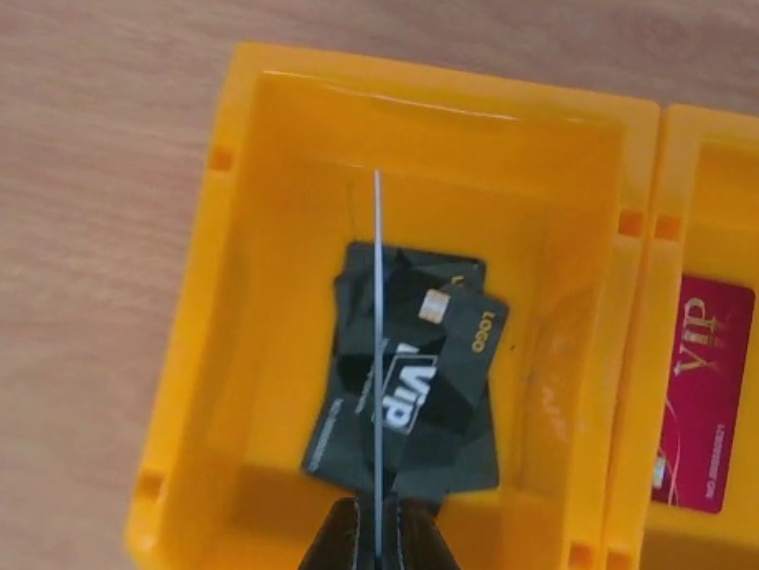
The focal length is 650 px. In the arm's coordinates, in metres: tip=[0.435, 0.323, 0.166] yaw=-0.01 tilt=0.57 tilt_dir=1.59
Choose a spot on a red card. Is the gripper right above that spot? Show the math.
Red card: at (713, 324)
Where the gripper would land: (377, 532)
Error right in the picture ~ 0.122 m
Error up in the picture ~ 0.042 m
Picture right, in the arm's axes = (cos(yaw), sin(yaw)) = (cos(-0.01), sin(-0.01)) = (1.000, -0.010)
Picture up, in the arm's axes = (-sin(yaw), cos(yaw)) = (0.010, 1.000)
Move = error right * picture right + error up * picture up = 0.122 * (1.000, -0.010) + 0.042 * (0.010, 1.000) = (0.122, 0.041) m
New position = tip + move = (0.435, 0.323) + (0.122, 0.041) = (0.557, 0.364) m
Distance to move = sqrt(0.122**2 + 0.041**2) = 0.129 m
Lined up (within 0.02 m)? 0.129 >= 0.02, so no
